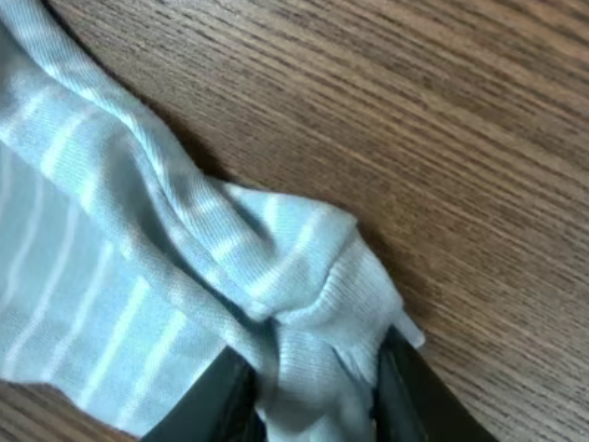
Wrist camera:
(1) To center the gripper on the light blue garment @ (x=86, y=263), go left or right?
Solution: left
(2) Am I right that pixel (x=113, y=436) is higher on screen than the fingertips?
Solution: no
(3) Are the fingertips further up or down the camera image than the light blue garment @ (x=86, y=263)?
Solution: down
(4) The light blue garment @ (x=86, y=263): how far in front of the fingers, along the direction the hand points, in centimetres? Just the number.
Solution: 1.3
